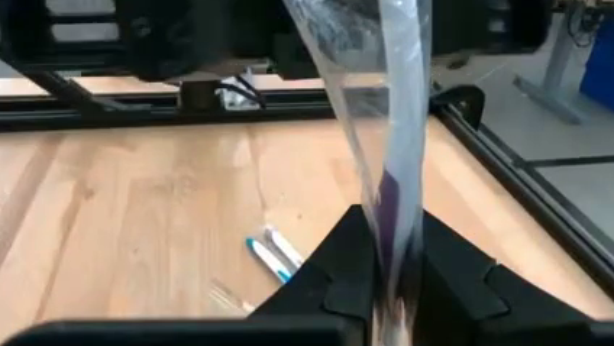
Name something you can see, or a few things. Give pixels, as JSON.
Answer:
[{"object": "wrapped toothbrush", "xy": [383, 52]}]

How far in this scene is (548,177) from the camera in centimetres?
222.3

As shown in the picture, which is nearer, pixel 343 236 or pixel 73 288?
pixel 343 236

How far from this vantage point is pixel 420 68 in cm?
8.8

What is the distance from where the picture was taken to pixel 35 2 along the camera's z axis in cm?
13.7

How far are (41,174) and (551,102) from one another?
307.7cm

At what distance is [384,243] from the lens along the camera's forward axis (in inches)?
3.51

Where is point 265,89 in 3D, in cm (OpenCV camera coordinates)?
(-6.6, -13.6, 75.4)

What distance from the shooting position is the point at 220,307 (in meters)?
0.399

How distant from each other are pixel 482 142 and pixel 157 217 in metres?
0.435

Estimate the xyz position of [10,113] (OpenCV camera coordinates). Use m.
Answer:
(-0.386, -0.078, 0.627)

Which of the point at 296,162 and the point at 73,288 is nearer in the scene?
the point at 73,288

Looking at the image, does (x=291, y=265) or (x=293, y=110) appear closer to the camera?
(x=291, y=265)

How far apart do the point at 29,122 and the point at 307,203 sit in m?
0.385

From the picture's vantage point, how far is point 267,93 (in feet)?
2.390

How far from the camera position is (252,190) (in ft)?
1.779

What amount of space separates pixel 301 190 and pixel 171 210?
144mm

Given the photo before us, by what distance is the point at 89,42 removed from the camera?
0.142m
